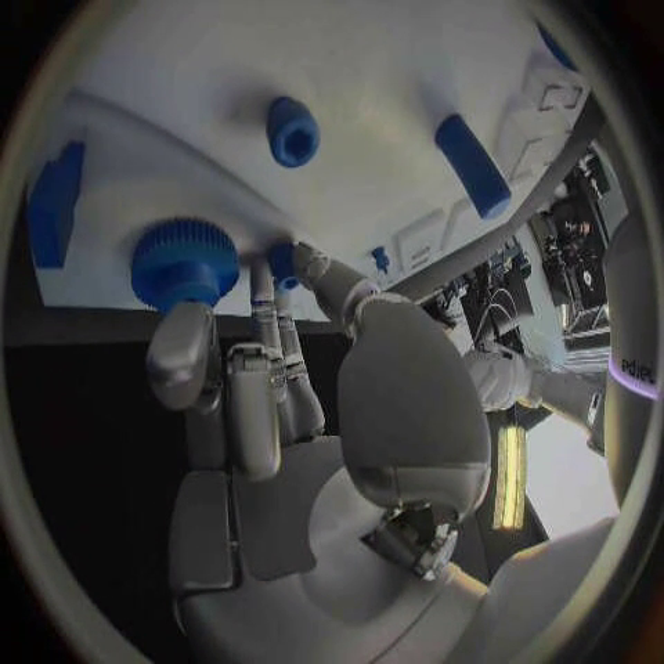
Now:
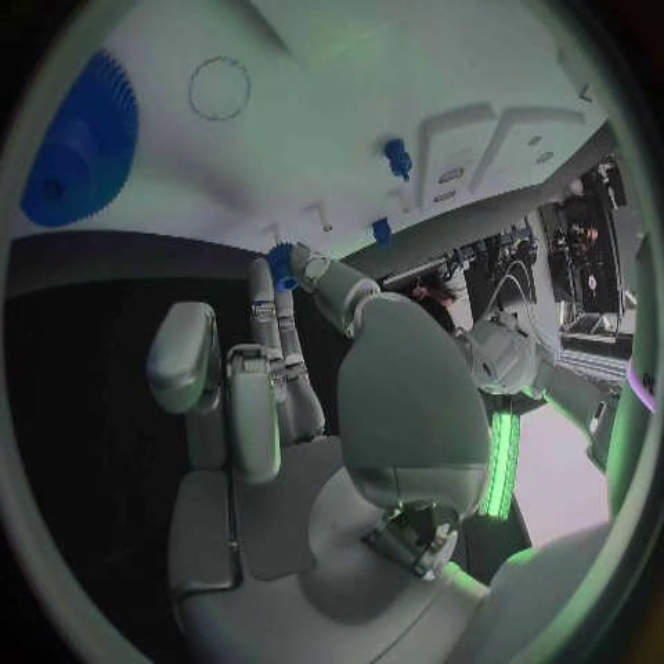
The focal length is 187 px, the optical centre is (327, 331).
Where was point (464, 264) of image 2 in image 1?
[459, 292]
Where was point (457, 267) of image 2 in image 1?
[453, 296]
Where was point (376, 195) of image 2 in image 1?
[369, 275]
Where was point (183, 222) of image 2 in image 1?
[241, 308]
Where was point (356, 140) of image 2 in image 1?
[352, 254]
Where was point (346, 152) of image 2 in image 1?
[347, 261]
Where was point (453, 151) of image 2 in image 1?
[418, 241]
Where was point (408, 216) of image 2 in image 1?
[395, 278]
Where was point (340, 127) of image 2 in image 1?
[343, 252]
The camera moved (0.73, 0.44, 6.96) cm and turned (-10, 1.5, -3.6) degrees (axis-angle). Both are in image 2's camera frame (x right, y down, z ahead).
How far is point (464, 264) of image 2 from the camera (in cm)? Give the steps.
Match in image 1: (459, 292)
Lens distortion: too large to triangulate
Estimated depth ~ 111.0 cm
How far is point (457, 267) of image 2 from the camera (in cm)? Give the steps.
Match in image 1: (453, 296)
Lens distortion: too large to triangulate
Estimated depth ~ 116.1 cm
